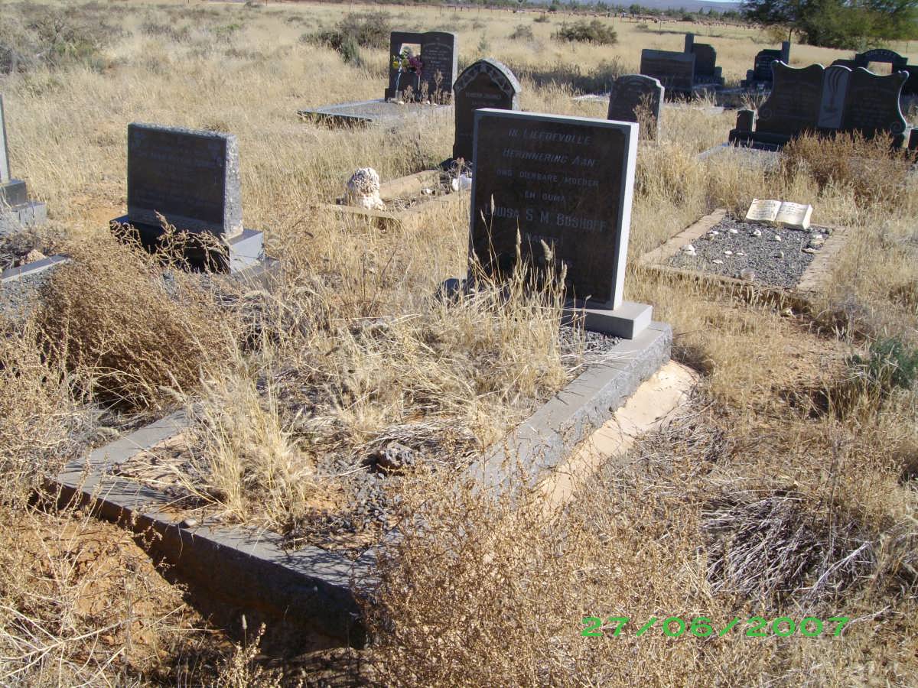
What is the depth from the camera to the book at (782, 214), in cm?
628.2
